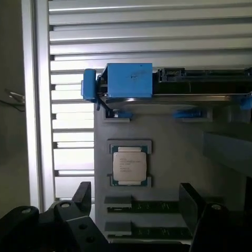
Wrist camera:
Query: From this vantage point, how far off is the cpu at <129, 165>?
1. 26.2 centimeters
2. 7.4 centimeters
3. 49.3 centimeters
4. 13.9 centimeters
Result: 1. 26.2 centimeters
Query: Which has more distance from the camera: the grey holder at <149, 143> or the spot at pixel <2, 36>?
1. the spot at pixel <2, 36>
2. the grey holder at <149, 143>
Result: 1. the spot at pixel <2, 36>
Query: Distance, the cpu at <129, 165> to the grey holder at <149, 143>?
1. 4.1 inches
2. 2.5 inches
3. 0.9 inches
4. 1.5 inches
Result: 4. 1.5 inches
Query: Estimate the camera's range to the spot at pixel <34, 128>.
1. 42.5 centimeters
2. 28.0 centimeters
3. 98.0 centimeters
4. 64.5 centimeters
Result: 2. 28.0 centimeters
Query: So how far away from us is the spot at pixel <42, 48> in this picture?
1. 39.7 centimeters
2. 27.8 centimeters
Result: 2. 27.8 centimeters
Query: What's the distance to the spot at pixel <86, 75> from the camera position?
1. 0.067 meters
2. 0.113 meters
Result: 2. 0.113 meters
